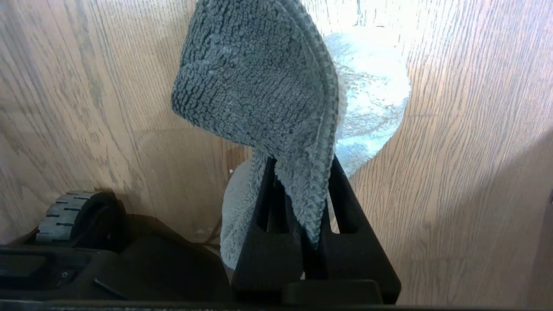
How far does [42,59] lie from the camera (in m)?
0.44

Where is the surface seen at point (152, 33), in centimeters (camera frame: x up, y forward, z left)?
(18.9, 42.2, 18.9)

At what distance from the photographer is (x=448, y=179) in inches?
20.38

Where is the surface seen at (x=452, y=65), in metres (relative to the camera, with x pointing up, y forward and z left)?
(0.144, 0.431, -0.278)

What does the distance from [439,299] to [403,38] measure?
60.5cm

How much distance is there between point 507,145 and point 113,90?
691 mm

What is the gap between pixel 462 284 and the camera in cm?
63.5

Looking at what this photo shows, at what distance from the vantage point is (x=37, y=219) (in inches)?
22.56

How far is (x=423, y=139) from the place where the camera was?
1.583 feet

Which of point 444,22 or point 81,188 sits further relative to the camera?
point 81,188

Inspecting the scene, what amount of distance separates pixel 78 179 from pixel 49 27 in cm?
26.8

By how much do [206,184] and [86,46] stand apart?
29.6cm

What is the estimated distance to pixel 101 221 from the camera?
49.0 centimetres

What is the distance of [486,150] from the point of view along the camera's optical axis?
0.49 metres

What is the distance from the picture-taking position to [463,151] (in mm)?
494

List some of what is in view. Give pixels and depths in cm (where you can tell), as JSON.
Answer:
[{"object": "cloth", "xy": [255, 77]}, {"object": "floor", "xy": [475, 173], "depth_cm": 51.4}]

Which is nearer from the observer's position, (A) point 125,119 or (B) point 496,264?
(A) point 125,119
